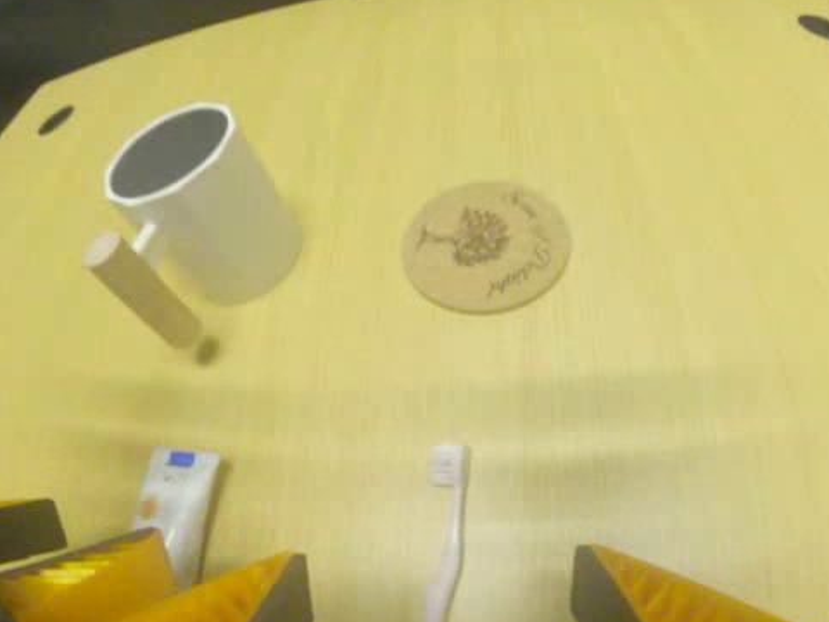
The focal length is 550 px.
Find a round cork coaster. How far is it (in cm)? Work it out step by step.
Pixel: (489, 235)
Edge pixels: (403, 247), (570, 247)
Apparent size = 570 - 403 = 167 px
Actual size ≈ 8.7 cm
Depth = focal length * actual size / apparent size = 550 * 8.7 / 167 = 28.7 cm
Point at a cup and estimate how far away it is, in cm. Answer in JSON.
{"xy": [190, 187], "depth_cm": 21.9}
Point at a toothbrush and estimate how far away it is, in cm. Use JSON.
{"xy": [451, 460], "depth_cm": 22.4}
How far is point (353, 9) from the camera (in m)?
0.49
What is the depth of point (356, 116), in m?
0.37
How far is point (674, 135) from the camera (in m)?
0.31
